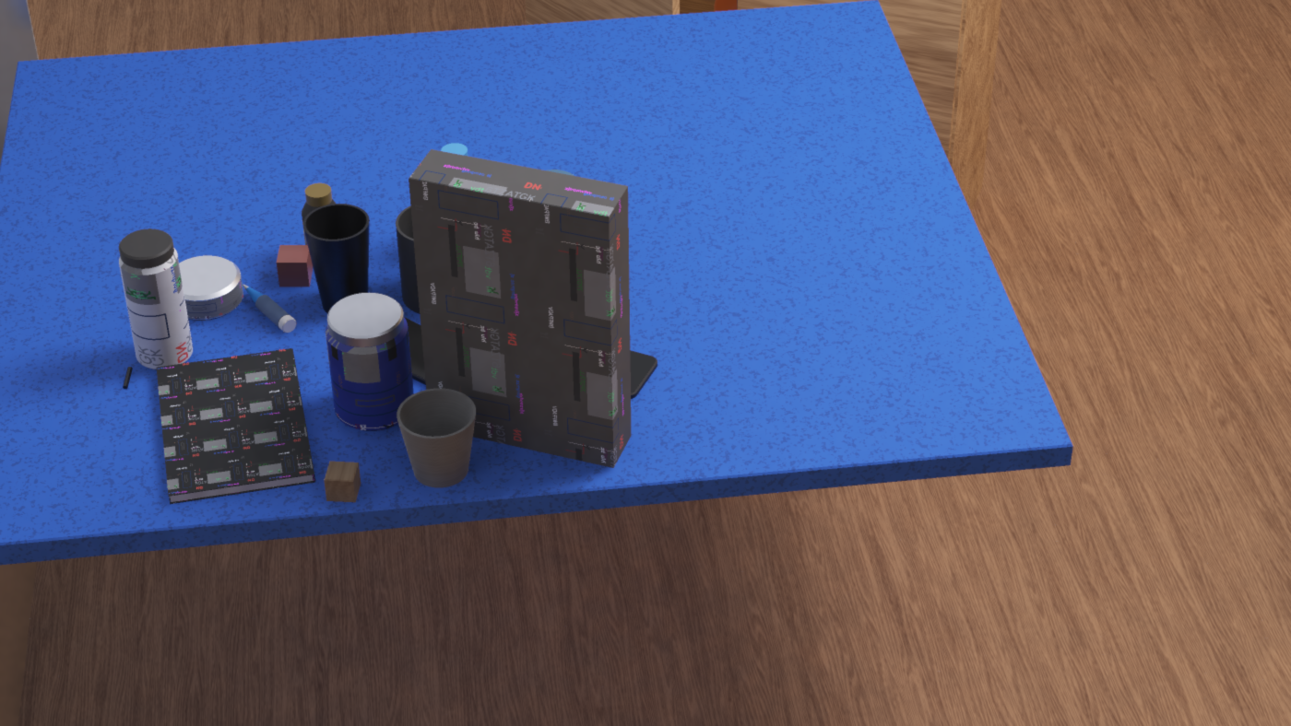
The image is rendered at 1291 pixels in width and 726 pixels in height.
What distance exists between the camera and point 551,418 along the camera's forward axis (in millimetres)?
2323

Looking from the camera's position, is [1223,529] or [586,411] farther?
[1223,529]

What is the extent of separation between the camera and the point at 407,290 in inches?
100.06

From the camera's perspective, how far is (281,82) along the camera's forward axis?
2947mm

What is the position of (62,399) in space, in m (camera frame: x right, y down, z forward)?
(-0.628, 0.039, 2.431)

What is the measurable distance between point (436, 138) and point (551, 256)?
0.69m

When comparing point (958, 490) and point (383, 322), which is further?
point (958, 490)

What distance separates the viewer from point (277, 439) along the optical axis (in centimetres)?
235.8

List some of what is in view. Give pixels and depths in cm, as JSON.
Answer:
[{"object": "jar", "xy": [155, 298], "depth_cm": 240.4}, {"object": "cup", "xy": [338, 251], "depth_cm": 247.6}]

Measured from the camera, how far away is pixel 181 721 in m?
2.92

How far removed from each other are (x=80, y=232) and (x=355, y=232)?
0.37 m

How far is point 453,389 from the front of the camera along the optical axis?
234.4 cm

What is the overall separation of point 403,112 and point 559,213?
0.78 metres

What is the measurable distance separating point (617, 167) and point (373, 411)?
1.871 ft

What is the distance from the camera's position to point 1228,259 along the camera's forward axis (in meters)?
3.71

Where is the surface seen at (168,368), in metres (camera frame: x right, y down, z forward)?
(-0.519, 0.006, 2.454)

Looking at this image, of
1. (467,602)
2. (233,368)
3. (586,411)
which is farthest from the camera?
(467,602)

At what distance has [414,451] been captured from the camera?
2.28 meters
